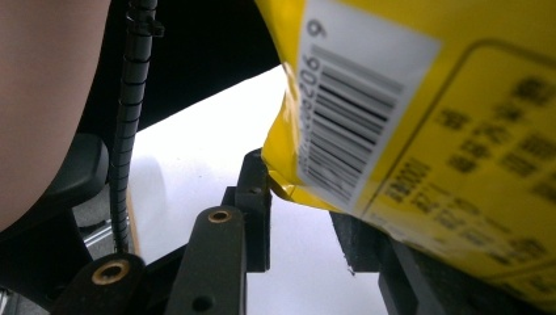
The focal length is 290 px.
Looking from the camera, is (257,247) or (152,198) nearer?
(257,247)

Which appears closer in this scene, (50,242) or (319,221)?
(319,221)

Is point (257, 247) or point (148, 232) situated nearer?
point (257, 247)

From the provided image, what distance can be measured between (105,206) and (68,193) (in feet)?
4.07

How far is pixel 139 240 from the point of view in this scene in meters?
0.25

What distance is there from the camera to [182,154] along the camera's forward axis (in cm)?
31.0

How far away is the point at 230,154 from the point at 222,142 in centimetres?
2.3

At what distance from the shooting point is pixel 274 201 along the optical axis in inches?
9.42

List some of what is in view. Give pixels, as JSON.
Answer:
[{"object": "barcode", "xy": [348, 124]}]

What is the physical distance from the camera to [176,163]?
303mm

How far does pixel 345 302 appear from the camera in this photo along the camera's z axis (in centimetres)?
17.5

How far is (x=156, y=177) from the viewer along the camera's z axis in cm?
29.6

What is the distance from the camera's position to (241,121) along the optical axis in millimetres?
324

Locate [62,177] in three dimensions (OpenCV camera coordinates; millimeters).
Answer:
(-162, 16, 213)

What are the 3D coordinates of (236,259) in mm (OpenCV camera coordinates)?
(-8, 21, 58)

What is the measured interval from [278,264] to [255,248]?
13.1 cm

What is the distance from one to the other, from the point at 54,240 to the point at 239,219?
0.28 metres

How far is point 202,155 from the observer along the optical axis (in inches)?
11.87
